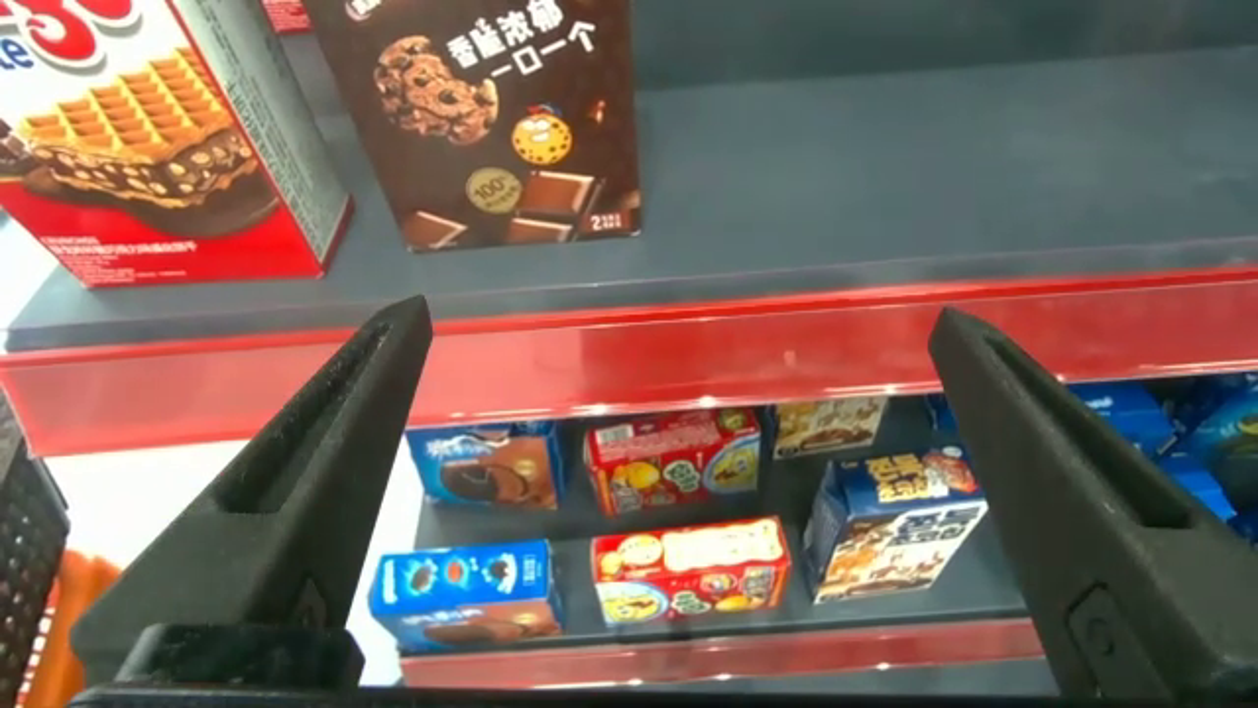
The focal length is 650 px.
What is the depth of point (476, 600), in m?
0.447
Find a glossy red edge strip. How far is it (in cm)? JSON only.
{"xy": [610, 665], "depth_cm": 49.7}
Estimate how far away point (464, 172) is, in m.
0.204
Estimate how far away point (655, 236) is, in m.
0.232
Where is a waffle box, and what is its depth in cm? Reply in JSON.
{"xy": [171, 185], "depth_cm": 19.5}
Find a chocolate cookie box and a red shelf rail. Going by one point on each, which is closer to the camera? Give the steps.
Chocolate cookie box: at (486, 81), depth ≈ 18.3 cm
Red shelf rail: at (631, 360), depth ≈ 21.7 cm
Depths: 18.3 < 21.7
Closer to the camera: chocolate cookie box
